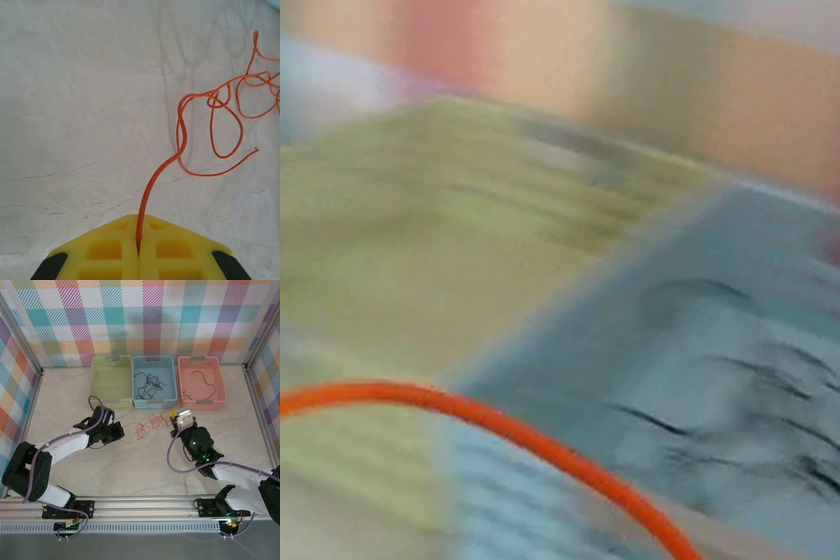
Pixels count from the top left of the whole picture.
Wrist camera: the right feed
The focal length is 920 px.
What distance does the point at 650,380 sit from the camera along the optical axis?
488mm

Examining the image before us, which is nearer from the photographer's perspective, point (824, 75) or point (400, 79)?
point (824, 75)

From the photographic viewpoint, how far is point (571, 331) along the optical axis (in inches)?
16.06

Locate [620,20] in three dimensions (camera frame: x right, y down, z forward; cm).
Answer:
(4.0, -16.8, 59.2)

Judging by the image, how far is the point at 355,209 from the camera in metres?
0.59

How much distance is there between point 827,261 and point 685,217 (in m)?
0.10

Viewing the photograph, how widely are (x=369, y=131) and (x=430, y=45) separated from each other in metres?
0.13

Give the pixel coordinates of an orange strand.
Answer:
[358,395]

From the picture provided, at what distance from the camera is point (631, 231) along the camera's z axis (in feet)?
1.97

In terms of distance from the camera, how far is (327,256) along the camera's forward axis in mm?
580

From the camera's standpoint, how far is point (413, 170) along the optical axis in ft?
2.06

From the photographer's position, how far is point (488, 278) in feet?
1.91

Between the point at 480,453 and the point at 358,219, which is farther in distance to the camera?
the point at 358,219

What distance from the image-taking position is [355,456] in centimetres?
38.6

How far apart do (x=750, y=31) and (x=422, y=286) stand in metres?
0.25

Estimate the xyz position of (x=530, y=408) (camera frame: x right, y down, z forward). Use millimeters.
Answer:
(-11, 54, 392)

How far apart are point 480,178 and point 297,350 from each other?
0.30 meters

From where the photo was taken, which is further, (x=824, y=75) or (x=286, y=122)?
(x=286, y=122)
